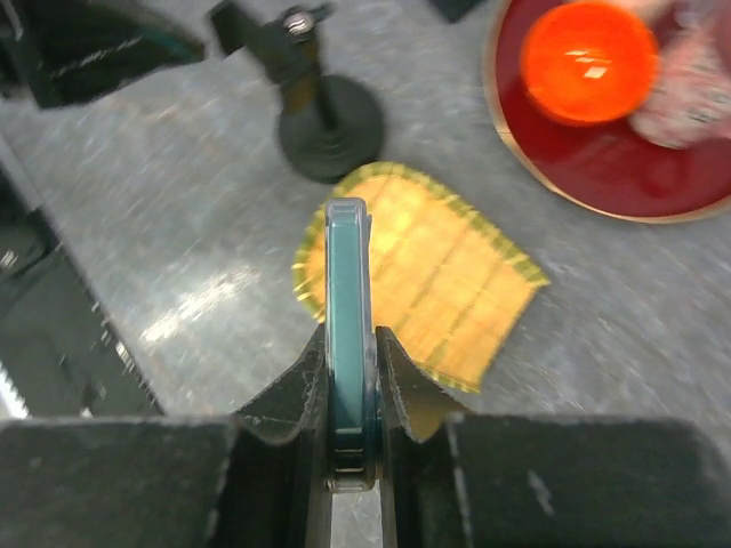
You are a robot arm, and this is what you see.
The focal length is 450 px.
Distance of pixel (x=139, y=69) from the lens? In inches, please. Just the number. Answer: 8.9
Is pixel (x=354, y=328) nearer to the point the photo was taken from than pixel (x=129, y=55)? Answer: yes
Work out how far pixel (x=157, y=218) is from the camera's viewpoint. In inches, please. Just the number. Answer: 18.1
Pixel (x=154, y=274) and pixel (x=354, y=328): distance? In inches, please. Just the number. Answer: 16.1
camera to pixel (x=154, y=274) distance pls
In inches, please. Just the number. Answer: 17.9
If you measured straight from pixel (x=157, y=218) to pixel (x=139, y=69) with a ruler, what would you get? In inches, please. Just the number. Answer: 10.1
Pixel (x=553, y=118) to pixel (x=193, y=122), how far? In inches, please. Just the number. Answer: 14.1
